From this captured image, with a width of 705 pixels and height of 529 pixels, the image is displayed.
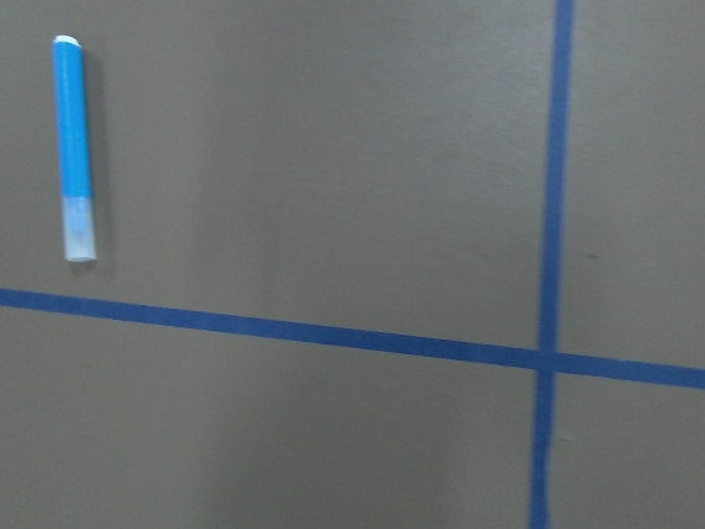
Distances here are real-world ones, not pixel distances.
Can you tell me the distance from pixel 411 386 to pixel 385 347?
0.026 m

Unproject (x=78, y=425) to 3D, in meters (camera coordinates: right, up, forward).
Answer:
(-0.158, -0.093, 0.327)

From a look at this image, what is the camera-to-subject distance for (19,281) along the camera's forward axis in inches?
13.44

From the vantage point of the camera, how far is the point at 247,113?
0.341 m

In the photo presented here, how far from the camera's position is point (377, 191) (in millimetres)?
328

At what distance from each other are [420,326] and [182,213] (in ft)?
0.506

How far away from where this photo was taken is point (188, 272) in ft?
1.091

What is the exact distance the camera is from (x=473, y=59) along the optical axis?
33.3 centimetres

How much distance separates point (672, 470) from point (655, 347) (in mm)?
64

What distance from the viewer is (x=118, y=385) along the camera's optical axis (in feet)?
1.075

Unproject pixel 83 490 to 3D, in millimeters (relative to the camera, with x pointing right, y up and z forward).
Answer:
(-153, -128, 322)

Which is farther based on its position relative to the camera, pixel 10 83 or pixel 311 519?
pixel 10 83

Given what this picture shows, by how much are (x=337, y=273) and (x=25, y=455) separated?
0.687 ft

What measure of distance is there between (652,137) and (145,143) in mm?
295

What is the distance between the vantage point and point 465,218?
321 mm

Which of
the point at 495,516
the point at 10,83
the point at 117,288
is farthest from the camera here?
the point at 10,83

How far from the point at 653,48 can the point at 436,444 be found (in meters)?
0.256

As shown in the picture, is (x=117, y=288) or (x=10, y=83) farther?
(x=10, y=83)

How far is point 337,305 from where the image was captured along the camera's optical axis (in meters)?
0.322

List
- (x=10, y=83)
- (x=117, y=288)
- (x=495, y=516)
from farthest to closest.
(x=10, y=83) > (x=117, y=288) > (x=495, y=516)

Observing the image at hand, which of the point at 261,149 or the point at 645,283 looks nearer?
the point at 645,283

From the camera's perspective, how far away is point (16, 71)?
1.179 ft

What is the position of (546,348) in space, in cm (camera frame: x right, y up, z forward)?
(10.6, -4.6, 30.8)
